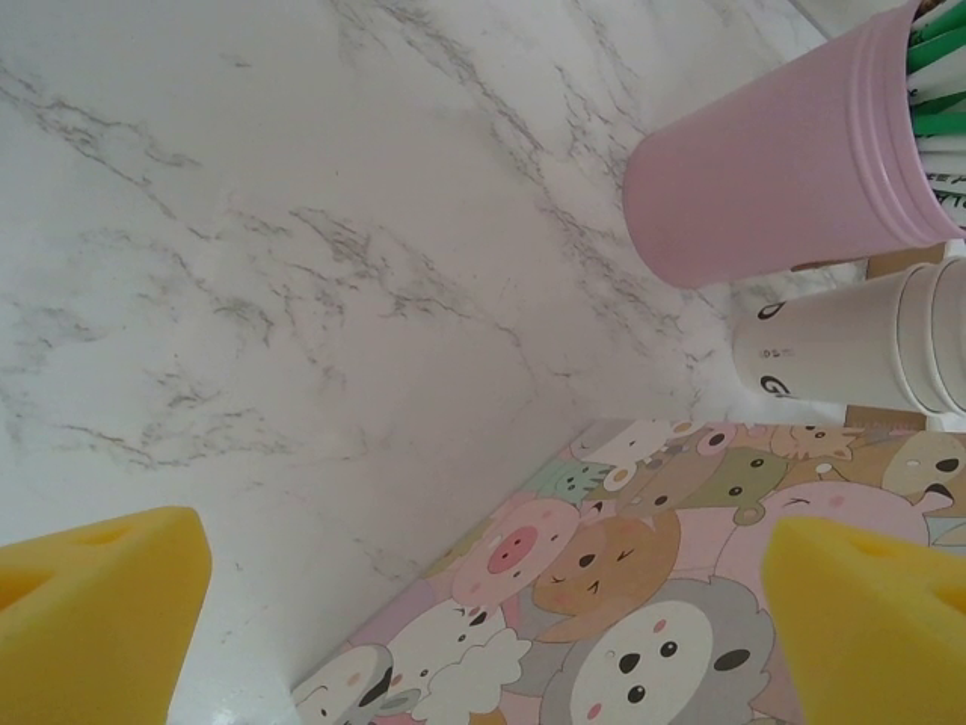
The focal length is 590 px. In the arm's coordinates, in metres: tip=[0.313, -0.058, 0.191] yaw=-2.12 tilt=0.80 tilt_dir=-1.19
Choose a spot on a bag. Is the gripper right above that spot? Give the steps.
Bag: pixel (679, 604)
Spot straight below the gripper: (265, 464)
Offset right in the picture ≈ 0.091 m
Offset up in the picture ≈ -0.034 m
Picture right, in the arm's axes = (cos(yaw), sin(yaw)) = (cos(-2.12), sin(-2.12)) = (-0.522, -0.853)
Picture up, in the arm's axes = (-sin(yaw), cos(yaw)) = (0.853, -0.522)
Move = offset right × picture right + offset up × picture up = 0.091 × (-0.522, -0.853) + (-0.034) × (0.853, -0.522) = (-0.077, -0.060) m
New position = tip + move = (0.313, -0.058) + (-0.077, -0.060) = (0.236, -0.118) m
Distance to move = √((-0.077)² + (-0.060)²) = 0.098 m
Lined up (within 0.02 m)? 0.098 ≥ 0.02, so no
